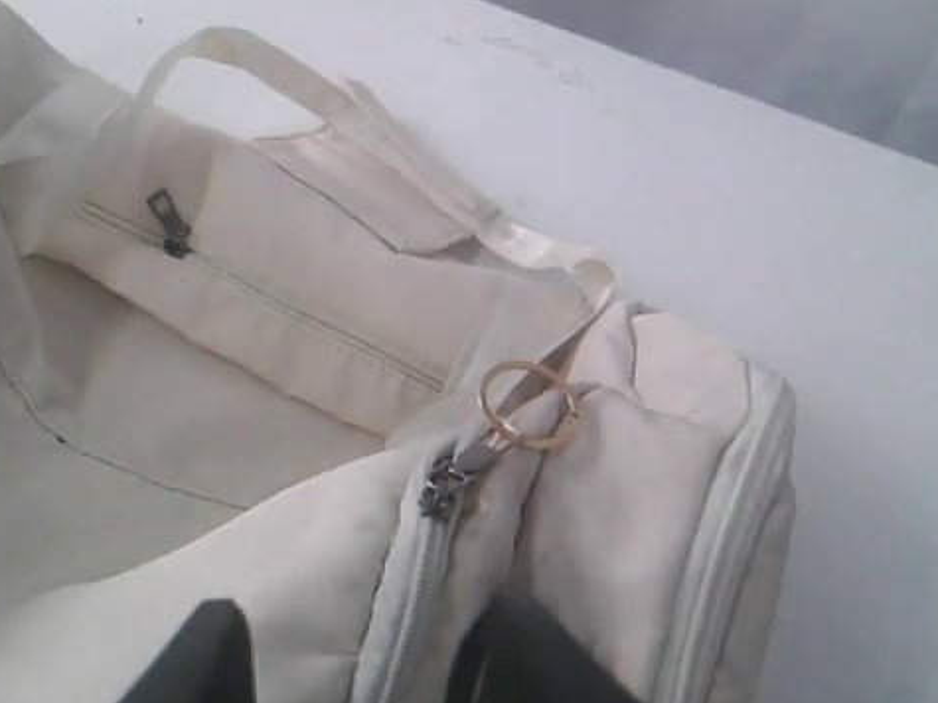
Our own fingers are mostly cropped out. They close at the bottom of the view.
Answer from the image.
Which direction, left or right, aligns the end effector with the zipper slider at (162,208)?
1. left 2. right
1. left
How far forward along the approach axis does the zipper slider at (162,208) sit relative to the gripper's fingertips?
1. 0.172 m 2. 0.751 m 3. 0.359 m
3. 0.359 m
